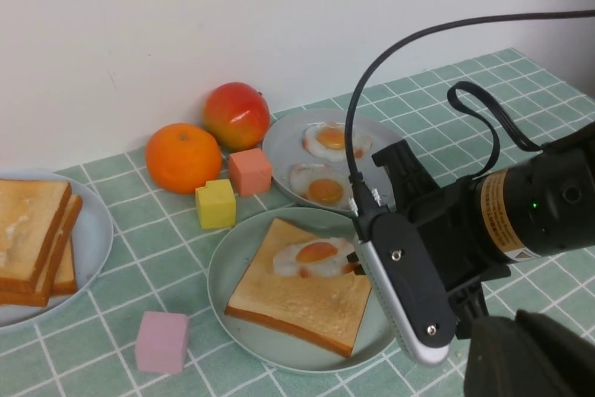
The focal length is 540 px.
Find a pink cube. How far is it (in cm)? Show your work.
Location: (163, 333)
Edge pixels: (159, 372), (163, 312)
Span in the image = sqrt((163 - 159)^2 + (372 - 312)^2) = 60 px
Real span ≈ 4.8 cm
Depth = focal length * real span / span in the image = 540 * 4.8 / 60 = 43.2 cm
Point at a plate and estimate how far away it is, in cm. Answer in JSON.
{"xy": [284, 351], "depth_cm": 45.6}
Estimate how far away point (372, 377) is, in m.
0.461
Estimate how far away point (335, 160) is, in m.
0.658
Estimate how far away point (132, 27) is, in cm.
51.3
